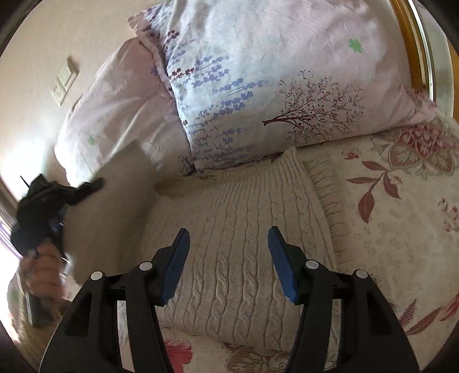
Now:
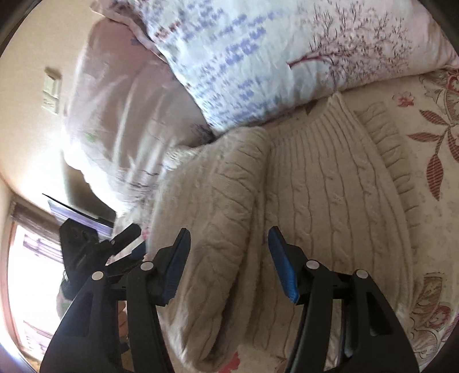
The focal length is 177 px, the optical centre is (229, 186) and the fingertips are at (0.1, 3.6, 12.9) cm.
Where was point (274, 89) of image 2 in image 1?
[249, 139]
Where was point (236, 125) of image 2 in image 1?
[215, 163]
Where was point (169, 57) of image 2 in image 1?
[177, 95]
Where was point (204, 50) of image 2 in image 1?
[205, 98]
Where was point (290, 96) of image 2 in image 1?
[260, 146]
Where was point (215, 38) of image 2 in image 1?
[216, 91]
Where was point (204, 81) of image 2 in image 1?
[199, 122]
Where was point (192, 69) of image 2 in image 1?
[191, 110]
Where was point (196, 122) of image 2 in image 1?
[183, 154]
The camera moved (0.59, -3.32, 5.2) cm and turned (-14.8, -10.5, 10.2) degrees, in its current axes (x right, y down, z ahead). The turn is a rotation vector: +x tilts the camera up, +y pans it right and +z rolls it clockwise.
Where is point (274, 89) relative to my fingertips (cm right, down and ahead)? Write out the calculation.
Same point in image 1: (249, 139)
Lens distortion: too large to triangulate
Depth ~ 16.2 cm
Right of the camera ~ 4.8 cm
Down from the camera ~ -10.1 cm
From the fingertips = (right, down, depth) - fingertips = (4.8, -10.1, 16.2) - (0.1, 3.6, 12.9) = (4.7, -13.7, 3.3) cm
Is that point where the fingertips would close? no
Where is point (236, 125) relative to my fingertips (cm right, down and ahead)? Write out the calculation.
Same point in image 1: (215, 163)
Lens distortion: too large to triangulate
Depth ~ 22.4 cm
Right of the camera ~ 1.0 cm
Down from the camera ~ -8.0 cm
From the fingertips = (right, down, depth) - fingertips = (1.0, -8.0, 22.4) - (0.1, 3.6, 12.9) = (0.9, -11.6, 9.5) cm
Is that point where the fingertips would close? no
